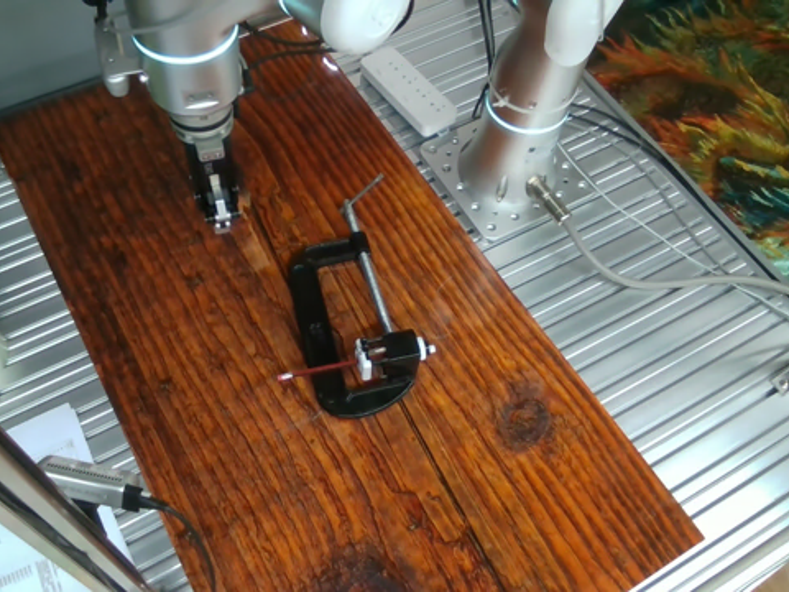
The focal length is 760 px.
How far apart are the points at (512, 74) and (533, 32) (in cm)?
8.0
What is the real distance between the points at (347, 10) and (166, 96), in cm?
21.4
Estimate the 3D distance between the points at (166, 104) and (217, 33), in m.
0.103
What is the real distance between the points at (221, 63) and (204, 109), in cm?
5.5
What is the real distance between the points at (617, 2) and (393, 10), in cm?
41.7
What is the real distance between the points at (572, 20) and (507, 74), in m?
0.143
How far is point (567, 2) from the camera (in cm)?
89.8
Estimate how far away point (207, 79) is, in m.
0.731
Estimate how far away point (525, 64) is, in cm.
101.5
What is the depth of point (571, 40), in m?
0.954
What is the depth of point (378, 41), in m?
0.690
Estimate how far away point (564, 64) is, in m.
1.000
